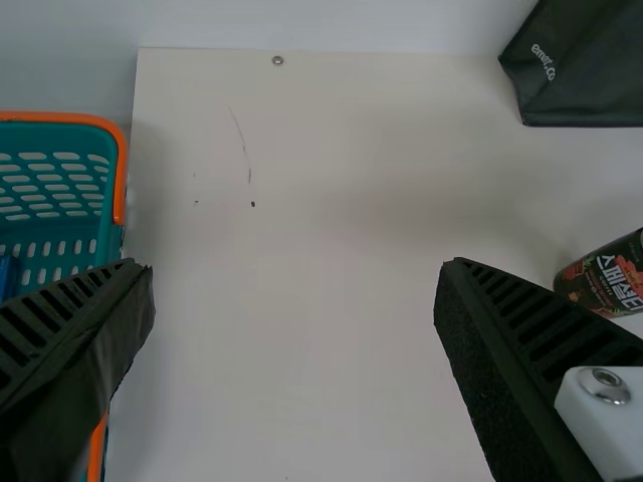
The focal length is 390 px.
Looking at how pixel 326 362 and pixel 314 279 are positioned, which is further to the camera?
pixel 314 279

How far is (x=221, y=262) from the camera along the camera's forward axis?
0.386m

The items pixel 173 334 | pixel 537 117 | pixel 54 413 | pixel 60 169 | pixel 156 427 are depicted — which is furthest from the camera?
pixel 537 117

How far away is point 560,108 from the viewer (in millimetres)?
505

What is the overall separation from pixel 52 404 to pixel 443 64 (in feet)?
1.900

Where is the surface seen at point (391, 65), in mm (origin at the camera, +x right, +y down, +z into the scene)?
(94, -227, 523)

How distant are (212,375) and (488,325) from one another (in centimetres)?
30.8

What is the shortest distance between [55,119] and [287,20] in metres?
0.279

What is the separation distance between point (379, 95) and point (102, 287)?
46.5 cm

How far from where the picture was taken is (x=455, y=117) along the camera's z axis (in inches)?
19.77

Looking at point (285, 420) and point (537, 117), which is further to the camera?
point (537, 117)

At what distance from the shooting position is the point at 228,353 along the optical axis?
35.2 centimetres

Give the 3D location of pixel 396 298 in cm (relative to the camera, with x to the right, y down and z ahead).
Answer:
(7.5, 6.4, 39.4)

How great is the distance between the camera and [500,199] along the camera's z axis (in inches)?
18.15

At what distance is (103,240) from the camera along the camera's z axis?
31.0 centimetres

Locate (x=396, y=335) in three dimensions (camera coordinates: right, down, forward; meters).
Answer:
(0.072, 0.098, 0.379)

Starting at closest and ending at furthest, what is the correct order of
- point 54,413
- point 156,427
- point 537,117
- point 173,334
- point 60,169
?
point 54,413, point 156,427, point 173,334, point 60,169, point 537,117

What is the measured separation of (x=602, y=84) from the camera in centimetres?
47.5

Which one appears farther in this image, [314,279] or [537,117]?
[537,117]

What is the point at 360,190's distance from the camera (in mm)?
440

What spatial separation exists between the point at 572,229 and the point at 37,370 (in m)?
0.521

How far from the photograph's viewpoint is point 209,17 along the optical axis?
17.89 inches

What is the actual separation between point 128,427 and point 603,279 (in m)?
0.432
